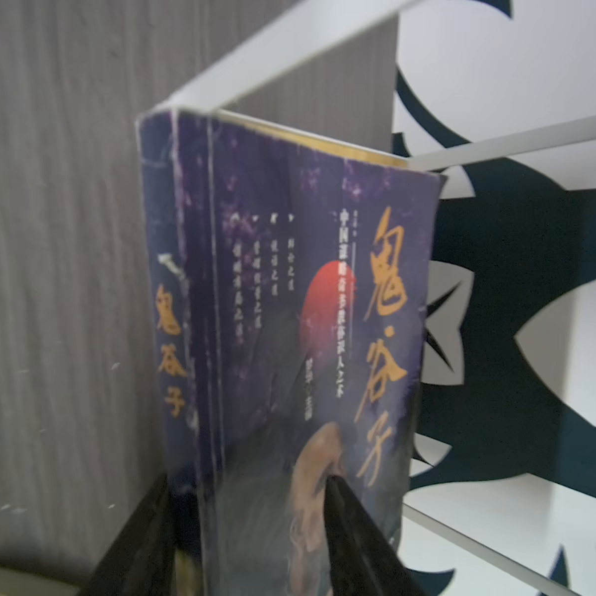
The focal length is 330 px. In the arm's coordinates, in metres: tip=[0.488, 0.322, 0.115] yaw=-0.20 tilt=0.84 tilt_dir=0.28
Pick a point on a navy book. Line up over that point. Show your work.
Navy book: pixel (291, 220)
Spot straight below the gripper: (253, 492)
Offset right in the image ≈ 0.012 m
Offset up in the image ≈ 0.071 m
Image right, in the arm's axes = (cos(yaw), sin(yaw)) = (cos(-0.20), sin(-0.20)) = (0.980, -0.199)
Image up, in the arm's axes = (-sin(yaw), cos(yaw)) = (0.199, 0.980)
Move = offset right × image right + offset up × image up = 0.012 × (0.980, -0.199) + 0.071 × (0.199, 0.980) = (0.026, 0.067) m
New position = tip + move = (0.488, 0.322) + (0.026, 0.067) = (0.514, 0.389) m
Length of the move = √(0.026² + 0.067²) = 0.072 m
Lined up to begin with (within 0.02 m)? 0.072 ≥ 0.02, so no
